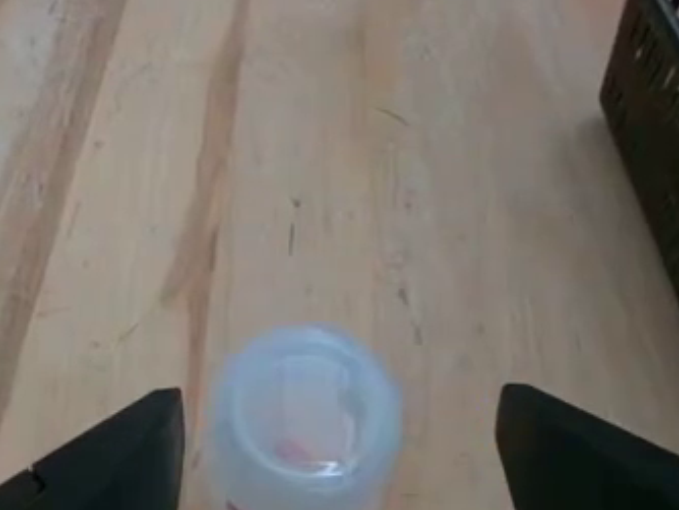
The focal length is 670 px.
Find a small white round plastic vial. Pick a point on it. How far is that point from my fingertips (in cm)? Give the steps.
Where the fingertips would meet: at (339, 417), depth ~ 10.9 cm
Small white round plastic vial: at (305, 429), depth ~ 10.7 cm
Ahead = object depth - fingertip depth = 10.7 - 10.9 = -0.2 cm
Right of the fingertips ~ -0.6 cm
Down from the fingertips ~ 0.2 cm
Straight-line distance = sqrt(ahead**2 + right**2 + down**2) = sqrt((-0.2)**2 + (-0.6)**2 + 0.2**2) = 0.7 cm
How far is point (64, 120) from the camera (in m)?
0.22
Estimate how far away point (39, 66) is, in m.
0.24
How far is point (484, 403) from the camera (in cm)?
17.7
